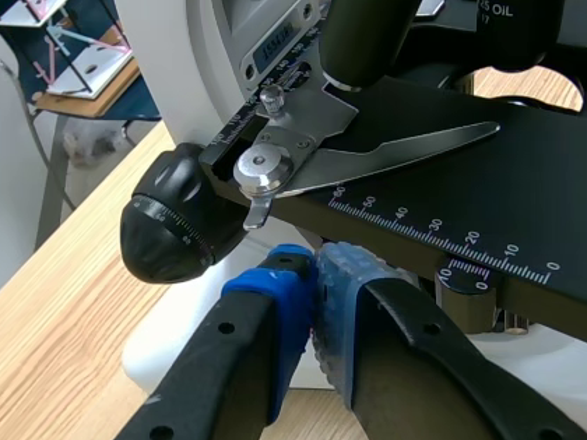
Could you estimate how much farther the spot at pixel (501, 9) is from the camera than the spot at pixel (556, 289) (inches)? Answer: About 1.0in.
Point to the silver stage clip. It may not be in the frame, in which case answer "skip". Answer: (401, 152)
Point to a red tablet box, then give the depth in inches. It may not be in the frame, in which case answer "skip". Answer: skip
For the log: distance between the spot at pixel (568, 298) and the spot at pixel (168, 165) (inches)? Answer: About 6.6in.
